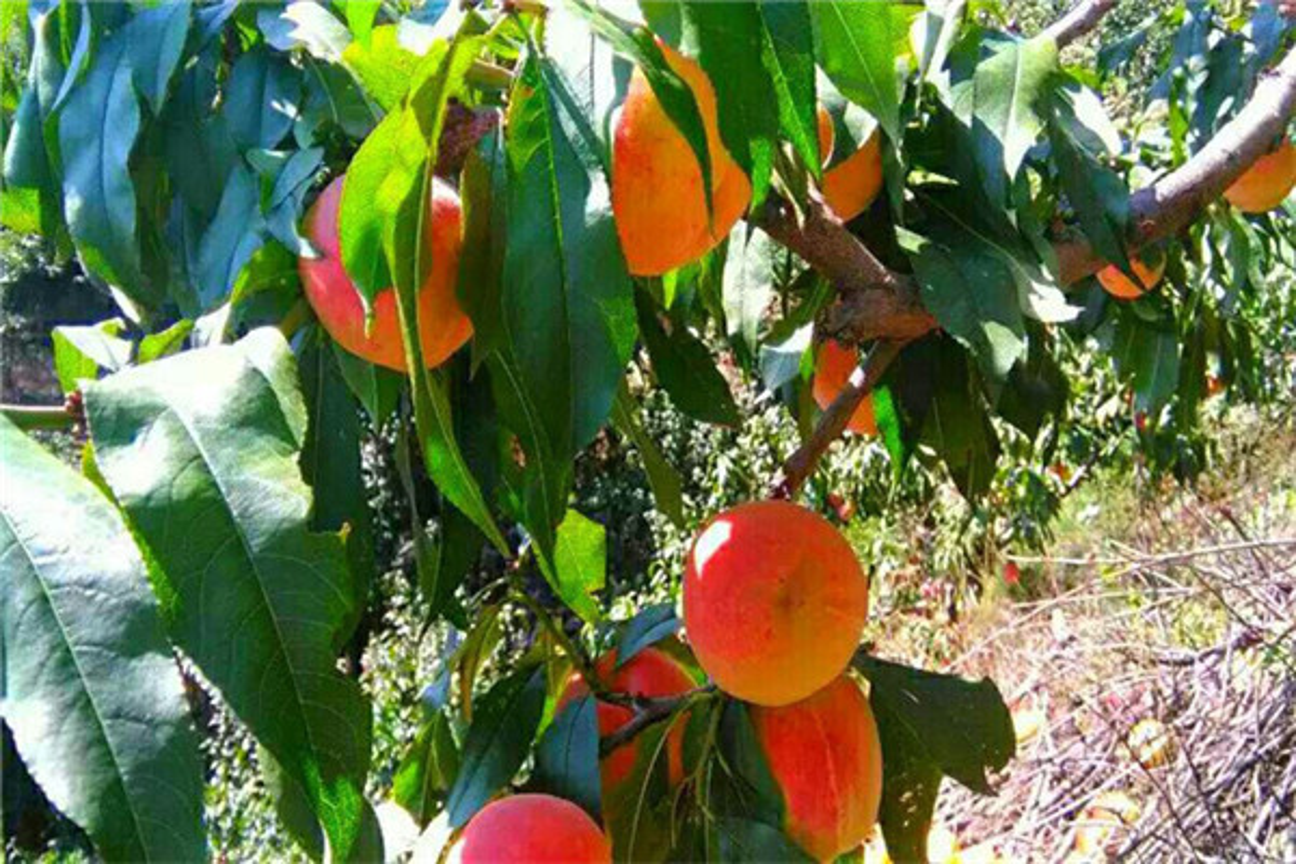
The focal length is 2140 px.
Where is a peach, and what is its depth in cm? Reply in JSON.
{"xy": [670, 178], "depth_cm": 66.4}
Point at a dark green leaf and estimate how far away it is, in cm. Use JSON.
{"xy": [562, 264], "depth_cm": 61.8}
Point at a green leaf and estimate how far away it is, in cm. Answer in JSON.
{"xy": [417, 271], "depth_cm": 63.0}
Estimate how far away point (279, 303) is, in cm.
73.0
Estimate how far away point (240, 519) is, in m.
0.557
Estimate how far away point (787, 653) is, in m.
0.814
